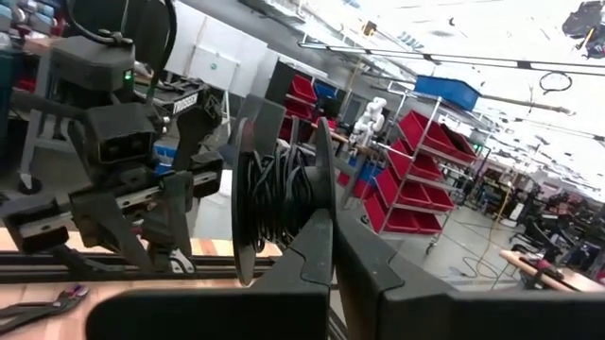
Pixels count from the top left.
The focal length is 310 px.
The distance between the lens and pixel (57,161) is 100.1 in.
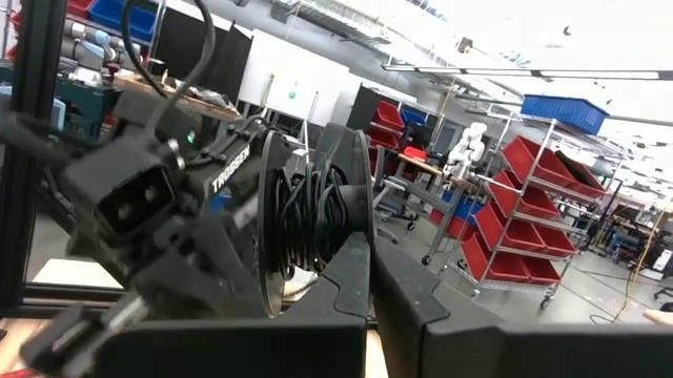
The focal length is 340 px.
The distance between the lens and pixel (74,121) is 77.1 in.
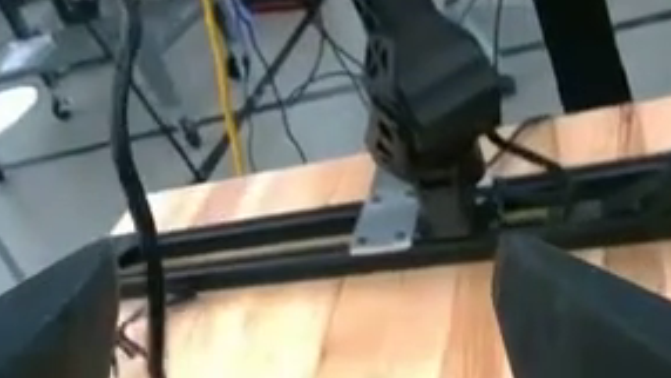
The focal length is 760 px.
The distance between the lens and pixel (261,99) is 111.8 in.
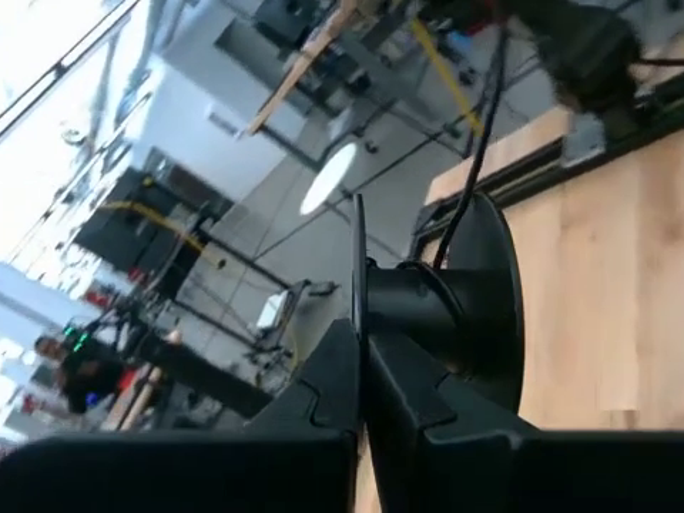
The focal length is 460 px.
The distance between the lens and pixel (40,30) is 134.5 in.
